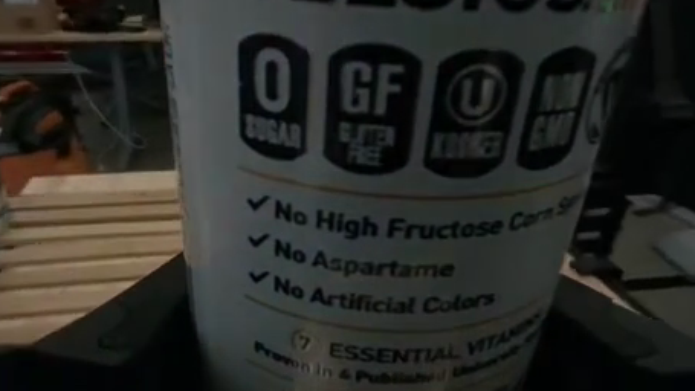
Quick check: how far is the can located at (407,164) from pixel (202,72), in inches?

about 1.0 inches

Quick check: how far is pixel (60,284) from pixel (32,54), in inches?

about 121.4 inches

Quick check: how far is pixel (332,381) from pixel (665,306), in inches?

about 90.9 inches

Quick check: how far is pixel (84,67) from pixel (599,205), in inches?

about 112.8 inches

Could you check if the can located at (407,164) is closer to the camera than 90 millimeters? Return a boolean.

true

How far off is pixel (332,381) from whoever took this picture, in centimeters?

about 6.5 centimeters

